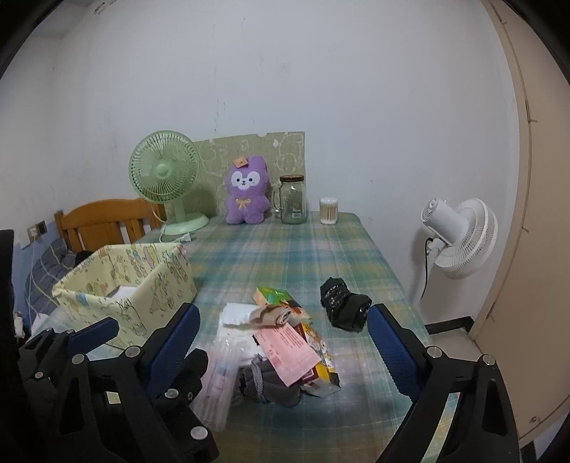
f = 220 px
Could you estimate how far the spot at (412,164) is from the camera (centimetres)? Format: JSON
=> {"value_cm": 65.7}
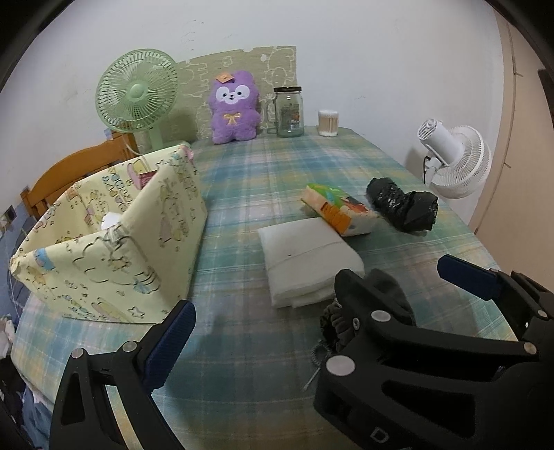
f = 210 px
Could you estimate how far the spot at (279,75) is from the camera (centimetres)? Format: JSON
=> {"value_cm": 49.3}
